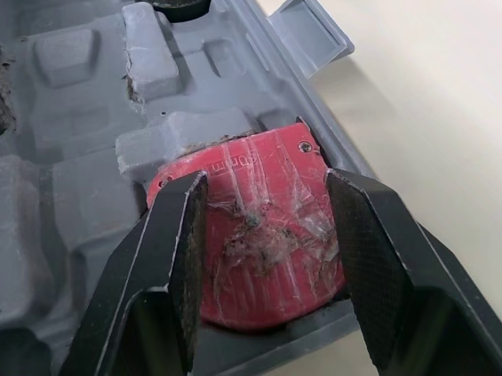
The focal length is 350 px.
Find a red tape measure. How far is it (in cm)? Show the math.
Location: (251, 237)
Opposite edges: (222, 143), (289, 320)
Apparent size = √((289 - 222)² + (320 - 143)²) = 189 px
Actual size ≈ 5.6 cm
Distance = focal length · actual size / apparent size = 350 · 5.6 / 189 = 10.4 cm
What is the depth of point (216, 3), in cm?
17.2
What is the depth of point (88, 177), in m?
0.122
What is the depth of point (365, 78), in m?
0.163
